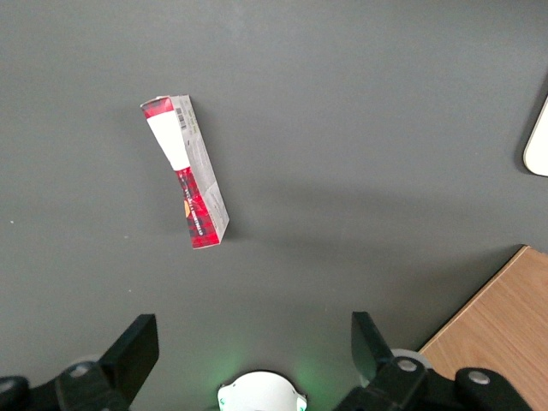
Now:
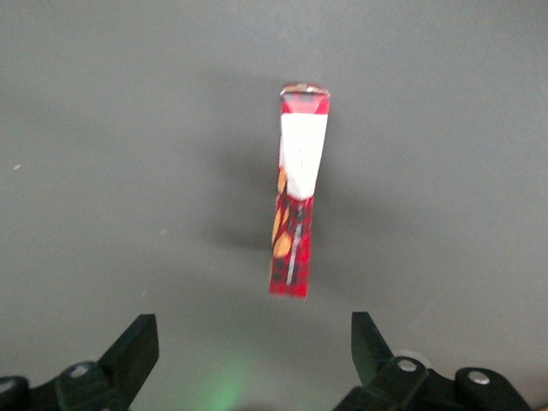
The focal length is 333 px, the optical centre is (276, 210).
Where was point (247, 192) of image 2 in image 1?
[172, 186]
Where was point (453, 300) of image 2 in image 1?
[360, 222]
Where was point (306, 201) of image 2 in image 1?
[184, 170]
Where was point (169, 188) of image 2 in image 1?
[117, 202]
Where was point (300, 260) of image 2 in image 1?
[200, 214]
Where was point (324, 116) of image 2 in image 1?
[172, 111]
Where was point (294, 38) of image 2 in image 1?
[158, 69]
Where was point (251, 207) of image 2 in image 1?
[179, 197]
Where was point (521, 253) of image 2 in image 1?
[392, 167]
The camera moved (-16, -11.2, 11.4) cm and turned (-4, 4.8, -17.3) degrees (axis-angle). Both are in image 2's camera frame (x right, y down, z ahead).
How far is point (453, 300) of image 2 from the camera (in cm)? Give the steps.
Same point in image 1: (360, 222)
Lens distortion: small
Corrected for the turn = (360, 222) rotated by (4, -4.8, 17.3) degrees = (327, 219)
Parallax in x = 327 - 453 = -126 px
Pixels from centre = 327 - 276 = 51 px
Depth = (focal length · move right - pixels from centre · move ahead) / parallax = (333 · (-16) - 51 · 11.4) / (-126) = (-5328 - 581.4) / (-126) = -5909.4 / (-126) = 46.9 cm
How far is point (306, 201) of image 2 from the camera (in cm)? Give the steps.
Same point in image 1: (184, 170)
Lens distortion: small
Corrected for the turn = (184, 170) rotated by (4, -4.8, 17.3) degrees = (173, 114)
Parallax in x = 173 - 306 = -133 px
Pixels from centre = 173 - 276 = -103 px
Depth = (focal length · move right - pixels from centre · move ahead) / parallax = (333 · (-16) - (-103) · 11.4) / (-133) = (-5328 - (-1174.2)) / (-133) = -4153.8 / (-133) = 31.2 cm
